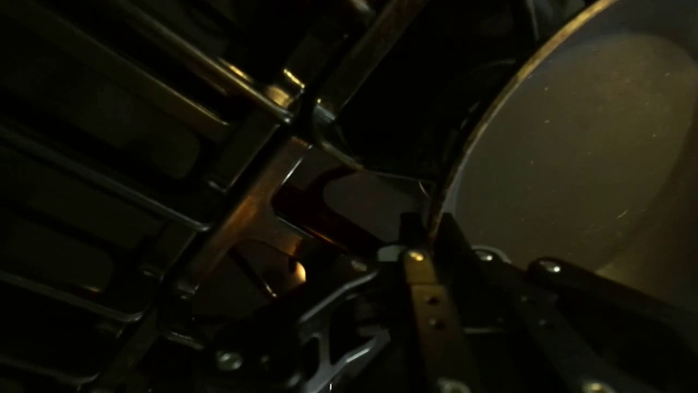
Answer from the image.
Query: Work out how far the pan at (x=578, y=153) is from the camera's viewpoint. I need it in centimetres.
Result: 18.7 cm
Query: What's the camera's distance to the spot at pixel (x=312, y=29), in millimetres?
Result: 170 mm
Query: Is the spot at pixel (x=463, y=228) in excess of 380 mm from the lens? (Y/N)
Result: N
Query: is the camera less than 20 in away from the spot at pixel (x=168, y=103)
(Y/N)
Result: Y
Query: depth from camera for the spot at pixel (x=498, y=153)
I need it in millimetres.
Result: 177 mm
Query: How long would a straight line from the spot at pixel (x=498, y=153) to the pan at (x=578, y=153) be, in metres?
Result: 0.042 m
